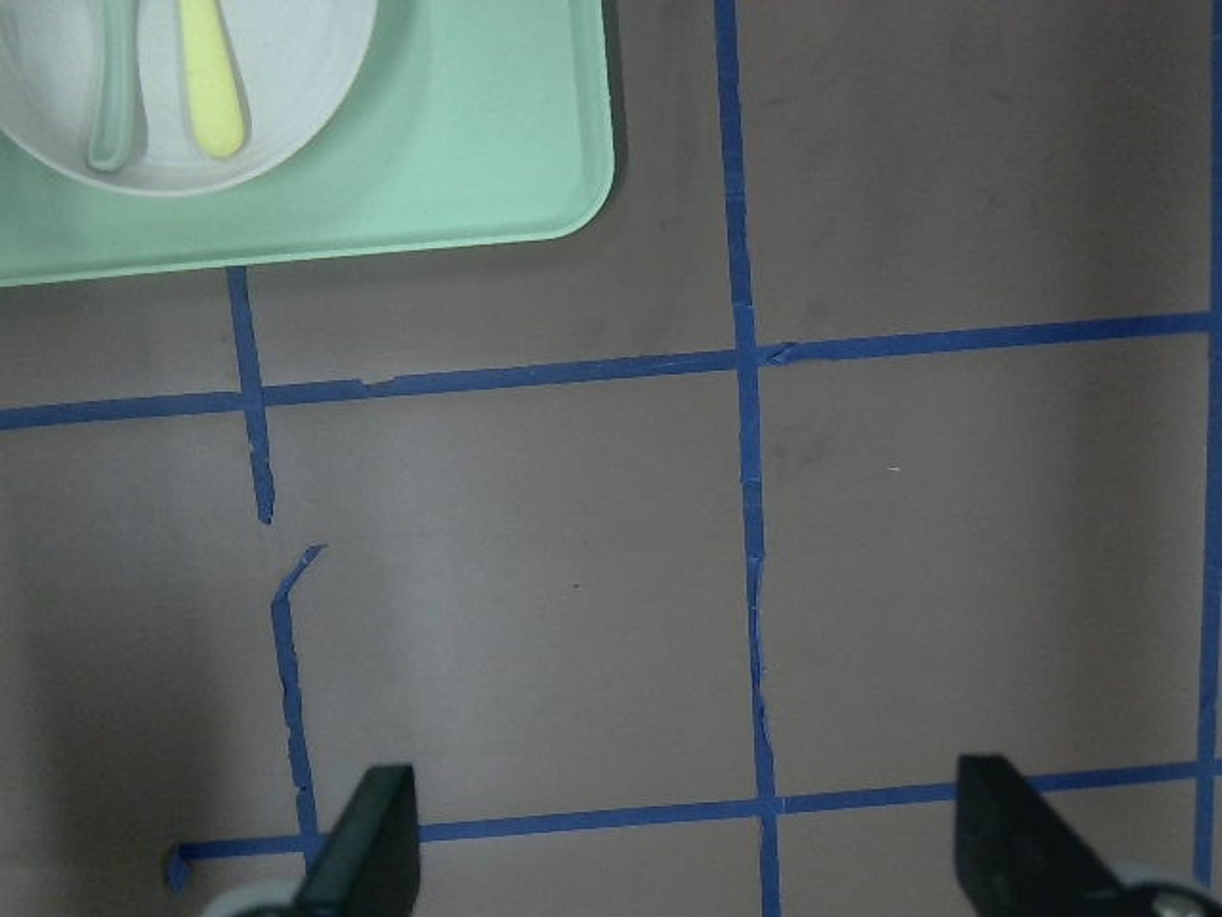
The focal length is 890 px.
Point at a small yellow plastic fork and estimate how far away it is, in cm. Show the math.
Location: (218, 123)
Edge pixels: (187, 81), (233, 75)
Apparent span = √((233 - 187)² + (81 - 75)²) = 46 px
True span ≈ 2.1 cm
Depth = focal length × true span / apparent span = 890 × 2.1 / 46 = 40.6 cm
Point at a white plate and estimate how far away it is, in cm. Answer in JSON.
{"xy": [298, 48], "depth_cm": 40.6}
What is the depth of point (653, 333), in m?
0.43
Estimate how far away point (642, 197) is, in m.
0.42
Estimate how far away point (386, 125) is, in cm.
41.3
